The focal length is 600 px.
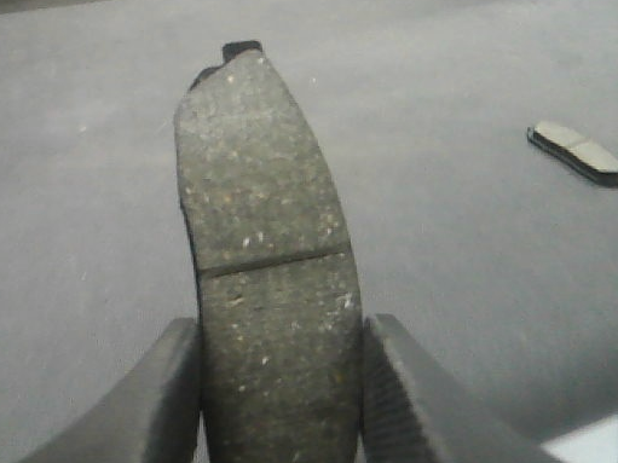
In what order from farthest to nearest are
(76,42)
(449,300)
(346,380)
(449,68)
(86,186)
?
1. (76,42)
2. (449,68)
3. (86,186)
4. (449,300)
5. (346,380)

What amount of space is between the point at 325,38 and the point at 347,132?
0.270 m

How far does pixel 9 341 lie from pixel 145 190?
18.9 cm

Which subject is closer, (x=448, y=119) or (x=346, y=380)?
(x=346, y=380)

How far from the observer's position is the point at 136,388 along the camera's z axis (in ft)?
0.318

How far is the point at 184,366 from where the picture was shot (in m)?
0.108

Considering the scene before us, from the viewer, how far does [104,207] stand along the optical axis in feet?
1.765

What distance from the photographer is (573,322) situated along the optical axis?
17.30 inches

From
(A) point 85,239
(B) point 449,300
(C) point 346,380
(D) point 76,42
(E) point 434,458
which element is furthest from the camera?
(D) point 76,42

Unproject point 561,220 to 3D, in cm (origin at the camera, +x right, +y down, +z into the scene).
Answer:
(21.6, -1.0, 52.3)

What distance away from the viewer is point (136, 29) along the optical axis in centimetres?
87.7

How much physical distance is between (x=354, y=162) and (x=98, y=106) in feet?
1.041

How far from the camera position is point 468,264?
1.577 ft

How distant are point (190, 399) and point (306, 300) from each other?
1.14 inches

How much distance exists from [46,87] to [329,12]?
439mm

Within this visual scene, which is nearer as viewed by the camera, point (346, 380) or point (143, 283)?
point (346, 380)

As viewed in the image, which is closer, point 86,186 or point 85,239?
point 85,239

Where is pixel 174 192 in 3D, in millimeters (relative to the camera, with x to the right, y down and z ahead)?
(-126, -36, 554)

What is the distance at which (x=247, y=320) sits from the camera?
0.120m

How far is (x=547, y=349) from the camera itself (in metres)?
0.422

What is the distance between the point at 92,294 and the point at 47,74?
0.432 meters

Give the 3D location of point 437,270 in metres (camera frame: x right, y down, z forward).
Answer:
(0.100, 0.030, 0.475)

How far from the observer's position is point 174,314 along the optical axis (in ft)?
1.443
